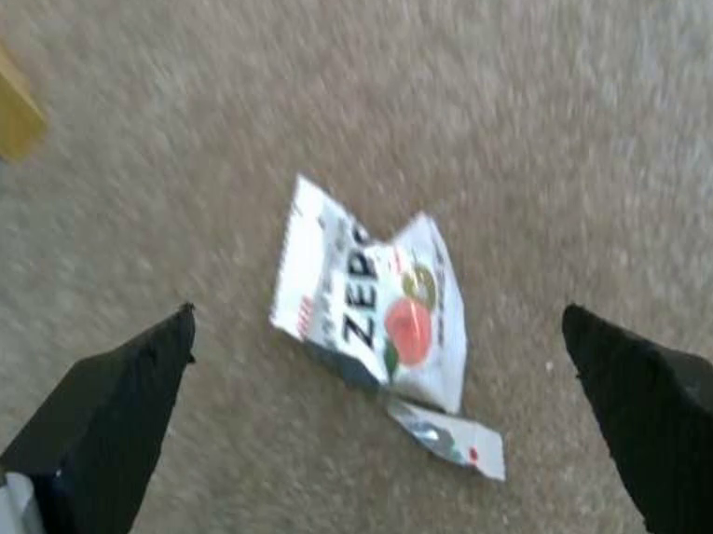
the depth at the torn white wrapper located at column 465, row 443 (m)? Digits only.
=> 0.18
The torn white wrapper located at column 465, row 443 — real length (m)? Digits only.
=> 0.05
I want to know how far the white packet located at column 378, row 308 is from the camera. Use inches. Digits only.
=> 7
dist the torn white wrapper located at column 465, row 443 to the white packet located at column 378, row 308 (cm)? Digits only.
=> 5
